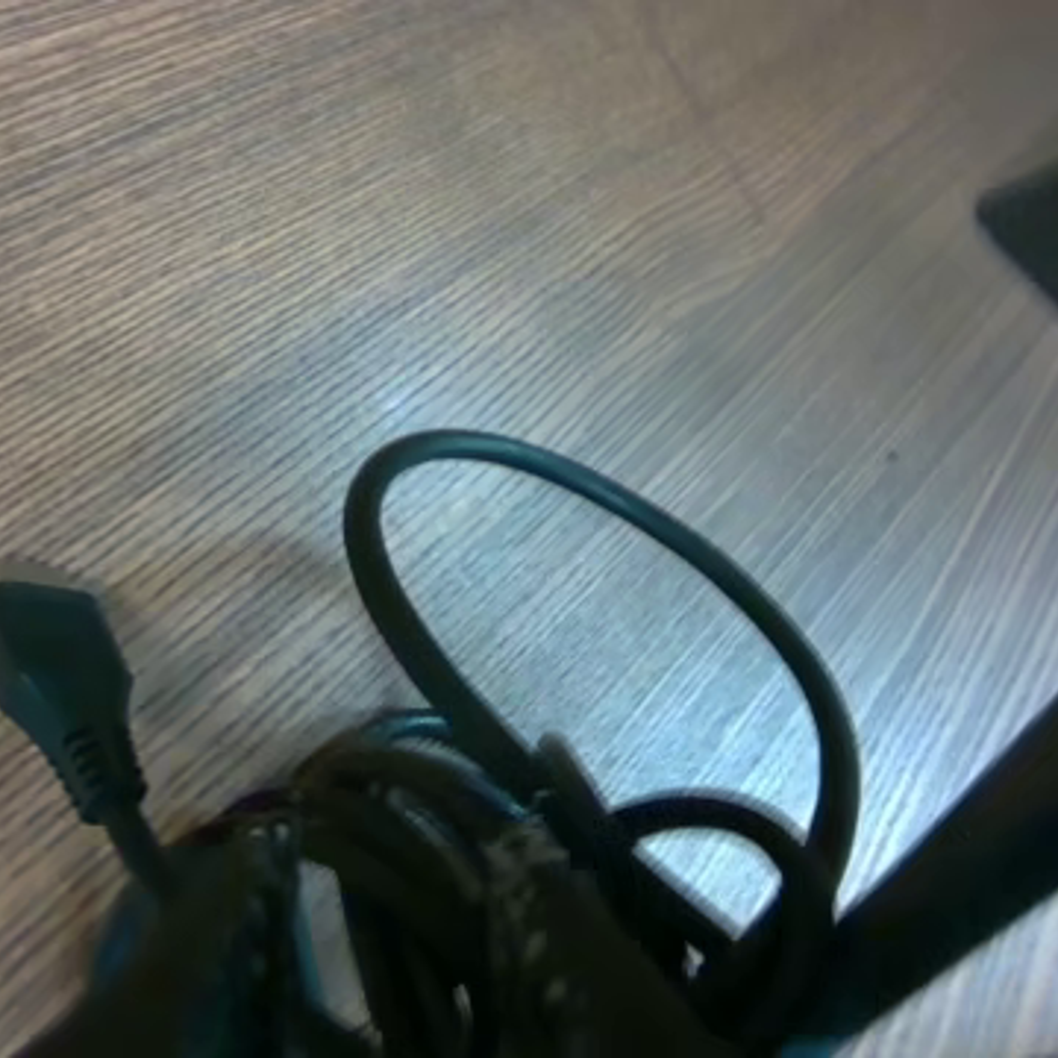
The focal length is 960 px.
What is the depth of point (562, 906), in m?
0.074
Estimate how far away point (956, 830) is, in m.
0.111
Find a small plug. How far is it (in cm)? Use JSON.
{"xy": [42, 633], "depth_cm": 15.0}
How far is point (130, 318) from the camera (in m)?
0.189
